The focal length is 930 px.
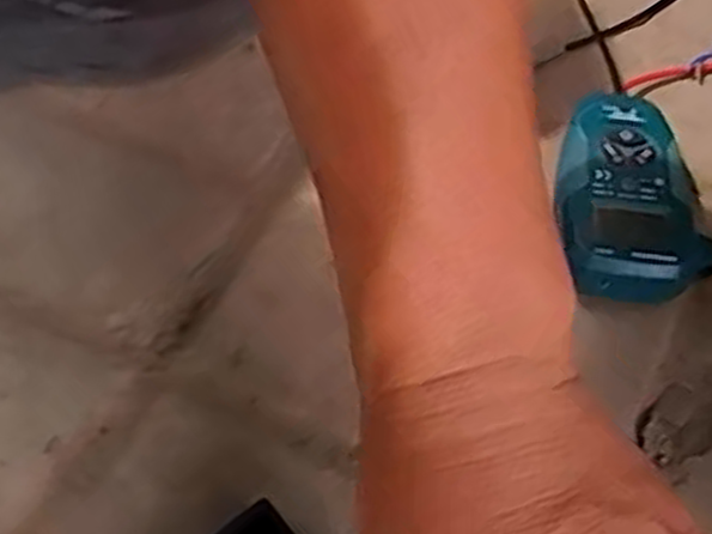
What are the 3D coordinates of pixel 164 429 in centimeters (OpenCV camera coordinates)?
(-8.0, 6.7, 38.8)

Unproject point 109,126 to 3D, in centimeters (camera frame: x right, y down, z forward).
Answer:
(-12.3, -7.0, 47.2)

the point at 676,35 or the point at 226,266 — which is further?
the point at 676,35

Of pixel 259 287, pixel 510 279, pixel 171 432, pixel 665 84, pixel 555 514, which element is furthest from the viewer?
pixel 665 84

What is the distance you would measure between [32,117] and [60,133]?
0.016 meters

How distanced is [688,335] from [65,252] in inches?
11.38

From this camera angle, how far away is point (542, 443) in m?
0.210

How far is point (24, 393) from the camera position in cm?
39.5

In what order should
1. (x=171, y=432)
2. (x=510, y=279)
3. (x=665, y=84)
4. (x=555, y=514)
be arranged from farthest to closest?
1. (x=665, y=84)
2. (x=171, y=432)
3. (x=510, y=279)
4. (x=555, y=514)

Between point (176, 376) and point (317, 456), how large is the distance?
71 mm

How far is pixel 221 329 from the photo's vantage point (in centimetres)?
41.4

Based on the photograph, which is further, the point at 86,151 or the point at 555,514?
the point at 86,151

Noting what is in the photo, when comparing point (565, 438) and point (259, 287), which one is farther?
point (259, 287)

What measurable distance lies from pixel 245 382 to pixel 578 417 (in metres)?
0.210

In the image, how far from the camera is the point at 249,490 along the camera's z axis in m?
0.375

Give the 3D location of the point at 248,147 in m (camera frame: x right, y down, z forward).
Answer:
(-0.053, -0.059, 0.463)

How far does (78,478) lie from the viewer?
37.8 cm

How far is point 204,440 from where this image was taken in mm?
385

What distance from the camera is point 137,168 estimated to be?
1.522ft

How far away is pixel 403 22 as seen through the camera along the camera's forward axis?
0.676ft

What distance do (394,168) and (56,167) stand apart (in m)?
0.299

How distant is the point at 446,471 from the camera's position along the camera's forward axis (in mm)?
206

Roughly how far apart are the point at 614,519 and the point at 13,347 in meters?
0.291
